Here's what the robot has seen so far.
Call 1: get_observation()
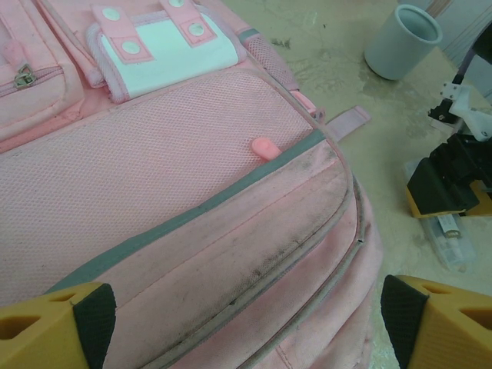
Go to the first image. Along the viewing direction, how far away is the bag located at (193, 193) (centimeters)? 18.5 centimetres
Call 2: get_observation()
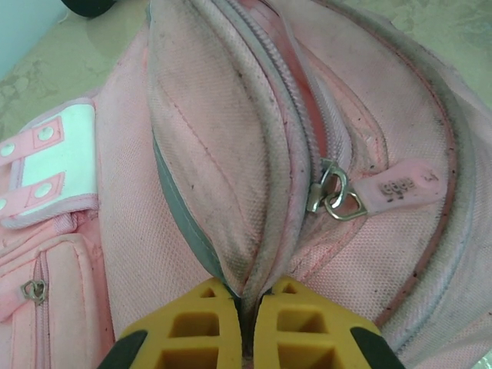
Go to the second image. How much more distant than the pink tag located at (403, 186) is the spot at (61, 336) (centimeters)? 5.5 centimetres
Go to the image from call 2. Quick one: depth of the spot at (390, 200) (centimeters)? 8.4 centimetres
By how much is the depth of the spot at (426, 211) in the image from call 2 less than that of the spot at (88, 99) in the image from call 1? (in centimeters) 12.2 centimetres
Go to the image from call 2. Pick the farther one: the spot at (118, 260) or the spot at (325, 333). The spot at (118, 260)
